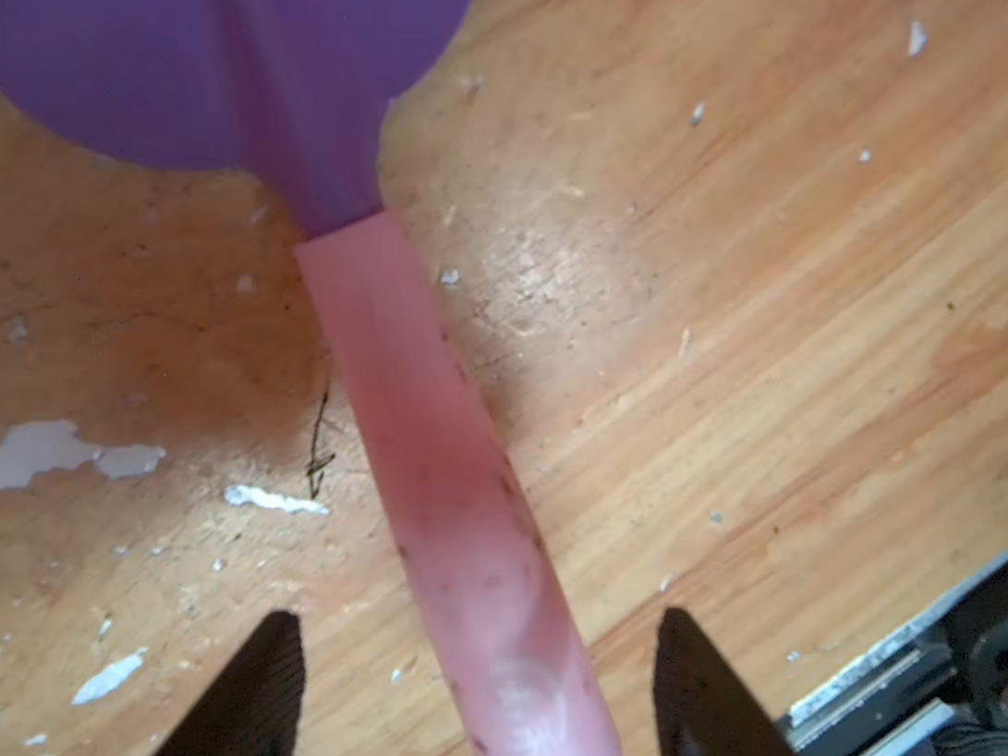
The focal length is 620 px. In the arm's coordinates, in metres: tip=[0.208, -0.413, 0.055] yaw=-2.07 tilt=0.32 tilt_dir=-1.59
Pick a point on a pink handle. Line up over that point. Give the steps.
Pink handle: at (504, 635)
Going straight down, the gripper lands at: (468, 643)
Offset right in the image ~ 0.006 m
Offset up in the image ~ 0.002 m
Image right, in the arm's axes = (cos(yaw), sin(yaw)) = (cos(-2.07), sin(-2.07)) = (-0.479, -0.878)
Image up, in the arm's axes = (-sin(yaw), cos(yaw)) = (0.878, -0.479)
Move = offset right * image right + offset up * image up = 0.006 * (-0.479, -0.878) + 0.002 * (0.878, -0.479) = (-0.001, -0.006) m
Goal = tip + move = (0.208, -0.413) + (-0.001, -0.006) = (0.207, -0.419) m
Length of the move = sqrt((-0.001)**2 + (-0.006)**2) = 0.006 m
Lined up to begin with (within 0.02 m)? 0.006 < 0.02, so yes
